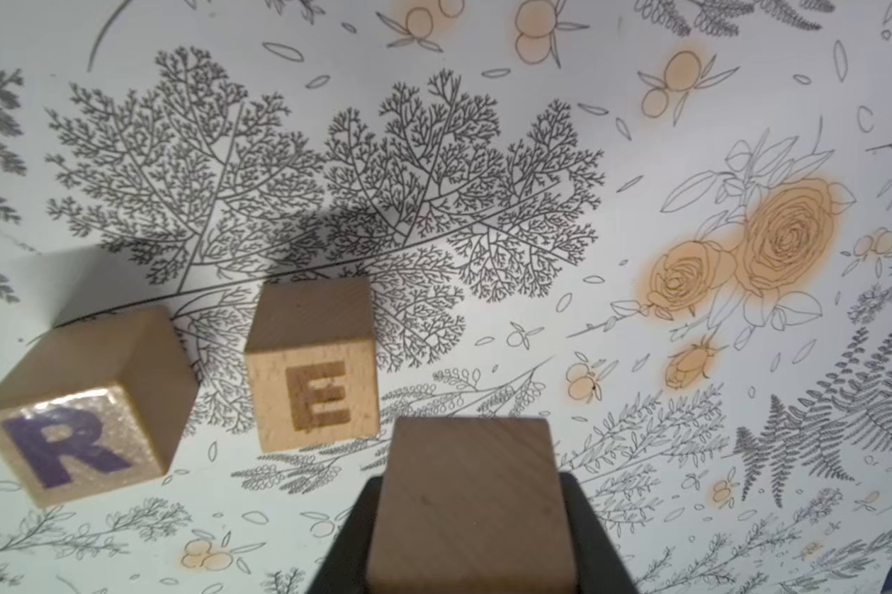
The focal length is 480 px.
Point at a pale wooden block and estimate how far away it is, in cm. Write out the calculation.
Position in the image: (312, 340)
Edge pixels: (247, 370), (375, 358)
Span in the image = sqrt((375 - 247)^2 + (370 - 358)^2) = 129 px
Actual span ≈ 2.9 cm
Depth = focal length * actual span / span in the image = 480 * 2.9 / 129 = 10.8 cm
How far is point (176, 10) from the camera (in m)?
0.104
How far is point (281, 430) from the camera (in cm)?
11.7
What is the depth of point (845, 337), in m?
0.197
